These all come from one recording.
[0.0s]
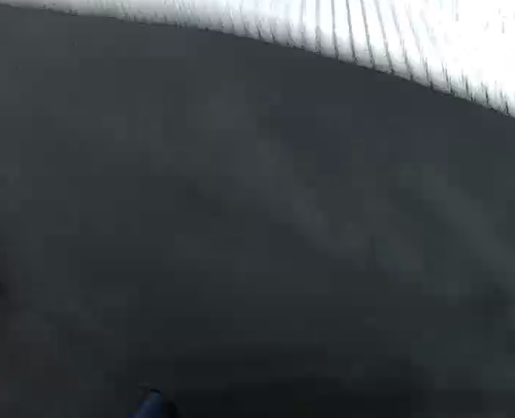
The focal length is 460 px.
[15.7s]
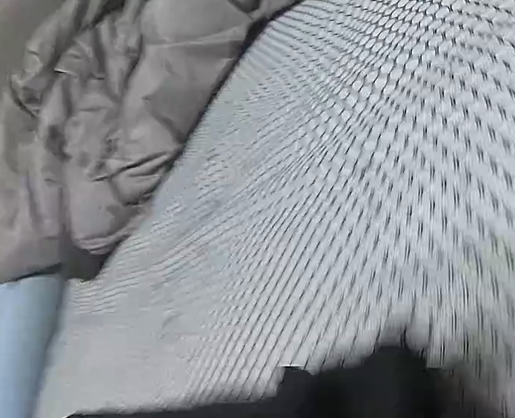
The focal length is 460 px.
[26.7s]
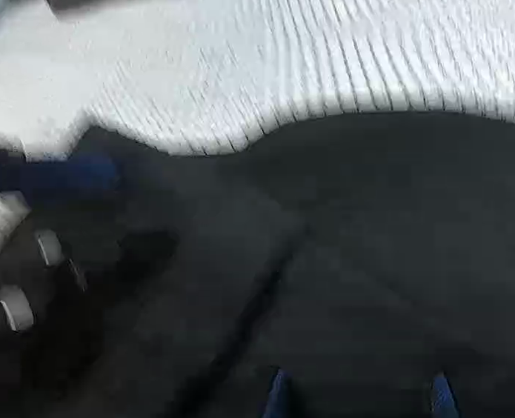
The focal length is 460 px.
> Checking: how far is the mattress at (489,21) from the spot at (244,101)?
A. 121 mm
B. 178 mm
B
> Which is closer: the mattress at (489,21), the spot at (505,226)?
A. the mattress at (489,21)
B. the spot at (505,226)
B
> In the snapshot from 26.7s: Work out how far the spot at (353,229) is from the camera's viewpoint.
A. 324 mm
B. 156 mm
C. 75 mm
B
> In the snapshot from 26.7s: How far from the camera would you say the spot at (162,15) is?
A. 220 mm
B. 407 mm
B
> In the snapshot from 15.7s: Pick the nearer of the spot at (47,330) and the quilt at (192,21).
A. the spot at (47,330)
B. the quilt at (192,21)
B
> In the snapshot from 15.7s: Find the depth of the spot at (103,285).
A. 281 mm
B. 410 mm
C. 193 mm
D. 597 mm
D
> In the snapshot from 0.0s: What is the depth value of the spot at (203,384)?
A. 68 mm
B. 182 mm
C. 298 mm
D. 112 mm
D
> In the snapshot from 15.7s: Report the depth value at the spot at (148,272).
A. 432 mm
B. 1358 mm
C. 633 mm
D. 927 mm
A
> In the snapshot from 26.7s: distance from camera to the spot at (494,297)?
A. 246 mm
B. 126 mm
B
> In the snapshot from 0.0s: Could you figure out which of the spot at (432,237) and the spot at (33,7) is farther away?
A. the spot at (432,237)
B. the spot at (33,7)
B
